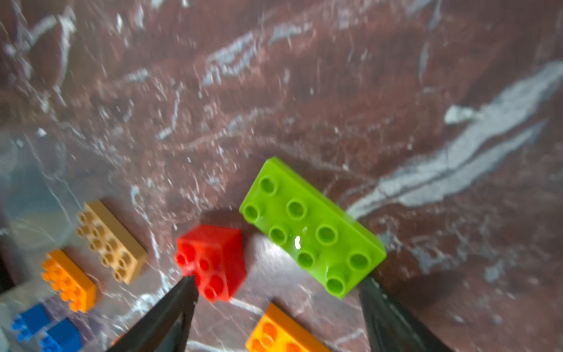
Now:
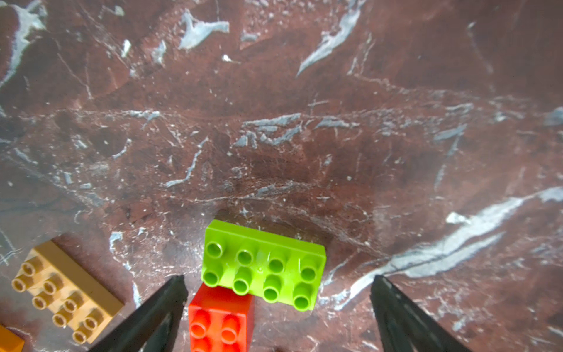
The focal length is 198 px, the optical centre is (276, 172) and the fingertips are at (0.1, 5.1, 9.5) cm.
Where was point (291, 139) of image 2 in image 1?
[248, 64]
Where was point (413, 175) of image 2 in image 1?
[387, 68]
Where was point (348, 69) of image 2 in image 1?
out of view
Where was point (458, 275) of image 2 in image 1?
[478, 197]
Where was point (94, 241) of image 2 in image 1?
[123, 197]
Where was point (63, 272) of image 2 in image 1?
[105, 223]
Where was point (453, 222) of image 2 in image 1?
[455, 121]
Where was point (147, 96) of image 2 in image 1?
[137, 60]
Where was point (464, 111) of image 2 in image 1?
out of view
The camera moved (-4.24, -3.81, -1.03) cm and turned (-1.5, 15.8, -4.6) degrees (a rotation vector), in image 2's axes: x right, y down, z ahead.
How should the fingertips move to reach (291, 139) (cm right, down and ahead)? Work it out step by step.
Same point in image 1: (248, 64)
Lens distortion: small
With the camera's turn undone = (248, 64) rotated by (1.5, -15.8, 4.6) degrees = (198, 44)
Disparity in y = 44 - 139 = -95 px
Pixels from centre = 44 - 172 = -128 px
Depth = (focal length · move down - pixels from centre · move ahead) / disparity = (198 · (-3.81) - (-128) · (-1.03)) / (-95) = (-754.38 - 131.84) / (-95) = -886.22 / (-95) = 9.3 cm
Right of the camera = (x - centre x) · depth / focal length = (291 - 276) · 9.3 / 198 = 0.7 cm
Down from the camera = (y - centre y) · depth / focal length = (139 - 172) · 9.3 / 198 = -1.6 cm
Offset = (right, down, depth) - fingertips = (0.7, -1.6, 9.3) - (0.1, 5.1, 9.5) = (0.6, -6.7, -0.2) cm
Between the fingers? no
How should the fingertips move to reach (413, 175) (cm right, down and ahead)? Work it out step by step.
Same point in image 1: (387, 68)
Lens distortion: small
With the camera's turn undone = (387, 68) rotated by (1.5, -15.8, 4.6) degrees = (331, 79)
Disparity in y = 79 - 175 = -96 px
Pixels from centre = 79 - 172 = -93 px
Depth = (focal length · move down - pixels from centre · move ahead) / disparity = (198 · (-3.81) - (-93) · (-1.03)) / (-96) = (-754.38 - 95.79) / (-96) = -850.17 / (-96) = 8.9 cm
Right of the camera = (x - centre x) · depth / focal length = (413 - 276) · 8.9 / 198 = 6.2 cm
Down from the camera = (y - centre y) · depth / focal length = (175 - 172) · 8.9 / 198 = 0.1 cm
Offset = (right, down, depth) - fingertips = (6.2, 0.1, 8.9) - (0.1, 5.1, 9.5) = (6.1, -5.0, -0.6) cm
Between the fingers? no
